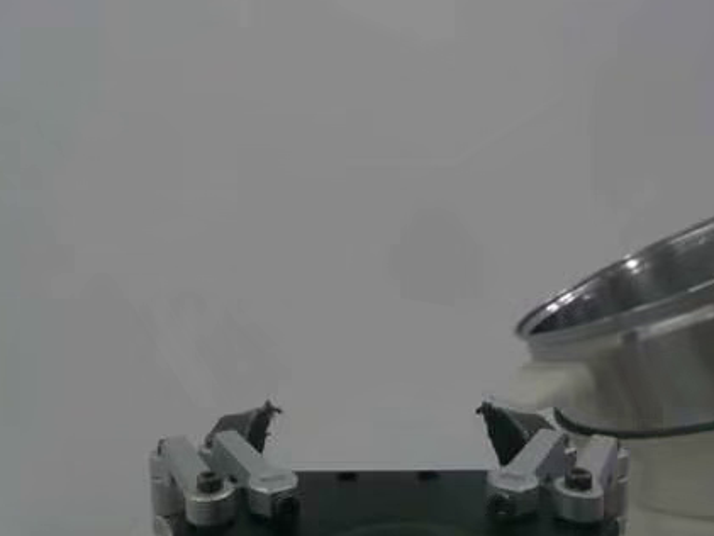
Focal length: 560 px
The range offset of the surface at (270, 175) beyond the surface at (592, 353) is 34 cm.
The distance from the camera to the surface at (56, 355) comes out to 62 cm.
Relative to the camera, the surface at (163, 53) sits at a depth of 65 cm.
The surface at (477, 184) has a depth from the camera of 71 cm.
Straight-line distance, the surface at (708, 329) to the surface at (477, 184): 45 cm.
